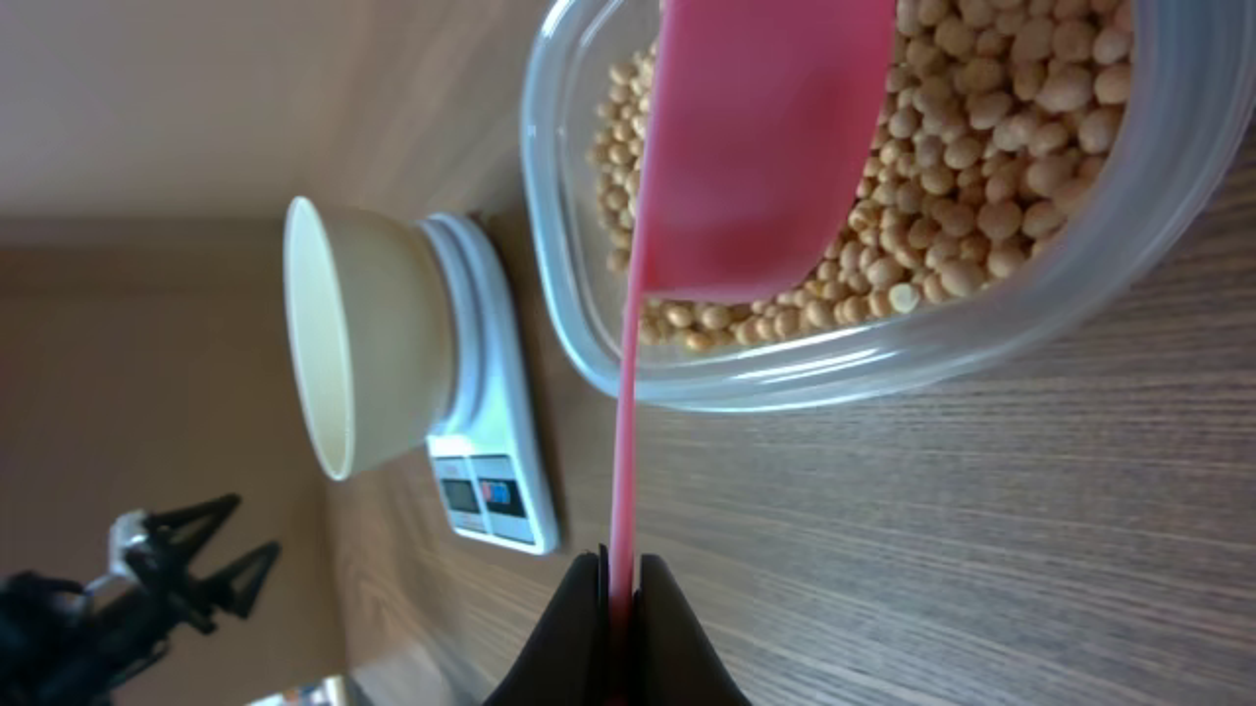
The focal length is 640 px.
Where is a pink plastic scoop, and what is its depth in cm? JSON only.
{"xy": [756, 124], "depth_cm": 10.5}
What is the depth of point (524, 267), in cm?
36.9
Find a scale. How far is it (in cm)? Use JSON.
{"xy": [481, 442], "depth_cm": 39.3}
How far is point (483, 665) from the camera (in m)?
0.511
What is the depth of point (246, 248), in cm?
107.4
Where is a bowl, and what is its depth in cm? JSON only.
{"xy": [888, 355], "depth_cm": 11.4}
